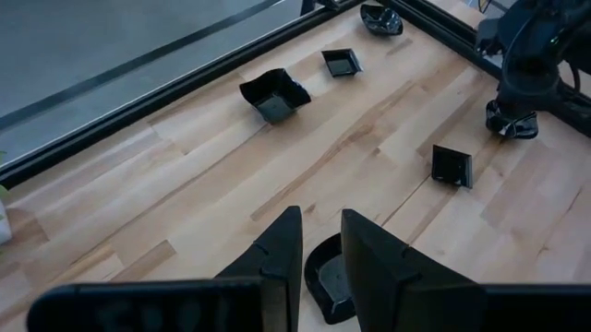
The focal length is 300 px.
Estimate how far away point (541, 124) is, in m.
0.536
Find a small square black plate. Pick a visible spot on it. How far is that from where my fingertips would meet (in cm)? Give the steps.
Where the fingertips would meet: at (325, 221), depth ≈ 11.0 cm
Small square black plate: at (452, 161), depth ≈ 45.6 cm
Ahead = object depth − fingertip depth = 45.6 − 11.0 = 34.6 cm
Right of the fingertips ≈ 22.7 cm
Down from the fingertips ≈ -3.0 cm
Distance = √(ahead² + right² + down²) = √(34.6² + 22.7² + (-3.0)²) = 41.5 cm
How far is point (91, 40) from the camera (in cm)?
174.5
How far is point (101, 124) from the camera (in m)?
0.423
